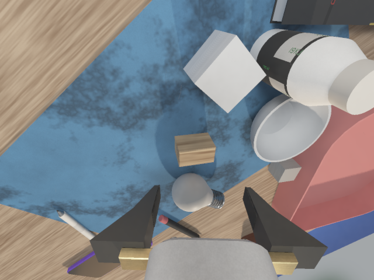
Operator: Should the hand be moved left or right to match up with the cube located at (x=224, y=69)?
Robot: Right, that's it.
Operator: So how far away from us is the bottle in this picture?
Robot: Roughly 11.4 centimetres.
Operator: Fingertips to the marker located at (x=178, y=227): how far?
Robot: It's 21.4 centimetres.
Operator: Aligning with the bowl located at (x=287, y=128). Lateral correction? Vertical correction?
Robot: The move is 12.1 centimetres right and 0.6 centimetres up.
